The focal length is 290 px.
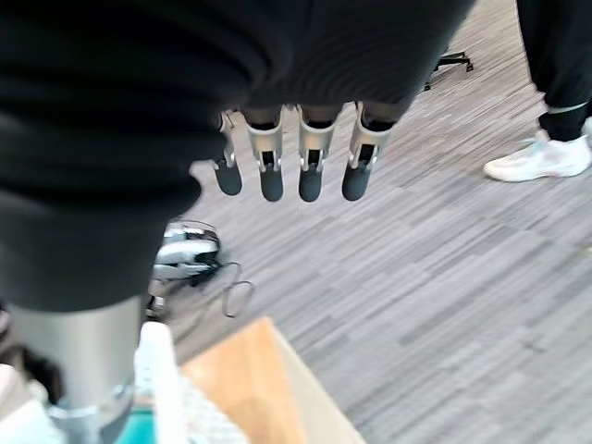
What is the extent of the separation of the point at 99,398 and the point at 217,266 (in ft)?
4.61

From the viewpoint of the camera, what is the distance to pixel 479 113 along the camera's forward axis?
1469mm

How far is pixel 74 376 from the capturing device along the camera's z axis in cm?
8.2

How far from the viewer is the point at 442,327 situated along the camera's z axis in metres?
0.77

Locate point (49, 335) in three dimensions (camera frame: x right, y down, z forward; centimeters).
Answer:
(-6.1, 2.6, 7.7)

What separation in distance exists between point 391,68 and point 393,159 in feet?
5.16

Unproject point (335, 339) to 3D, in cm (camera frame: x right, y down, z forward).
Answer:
(16.1, 31.2, 88.6)

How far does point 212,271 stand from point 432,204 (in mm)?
1030

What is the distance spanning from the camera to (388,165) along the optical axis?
1488mm

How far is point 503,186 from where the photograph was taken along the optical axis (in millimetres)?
1048

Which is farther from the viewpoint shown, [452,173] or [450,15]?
[452,173]

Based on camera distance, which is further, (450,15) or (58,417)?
(58,417)

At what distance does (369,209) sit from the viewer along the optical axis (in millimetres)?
1280

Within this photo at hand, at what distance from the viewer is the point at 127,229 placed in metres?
0.06

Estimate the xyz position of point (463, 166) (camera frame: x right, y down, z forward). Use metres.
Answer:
(0.758, -0.289, 1.223)

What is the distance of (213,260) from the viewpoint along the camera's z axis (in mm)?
1459

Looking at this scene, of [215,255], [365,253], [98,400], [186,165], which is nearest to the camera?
[186,165]

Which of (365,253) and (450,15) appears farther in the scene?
(365,253)

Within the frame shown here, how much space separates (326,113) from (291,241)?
1.21m

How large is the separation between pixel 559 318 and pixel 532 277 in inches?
5.14

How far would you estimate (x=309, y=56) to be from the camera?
0.219ft

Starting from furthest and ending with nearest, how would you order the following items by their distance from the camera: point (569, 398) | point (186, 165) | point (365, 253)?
1. point (365, 253)
2. point (569, 398)
3. point (186, 165)

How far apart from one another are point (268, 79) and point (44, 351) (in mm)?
92
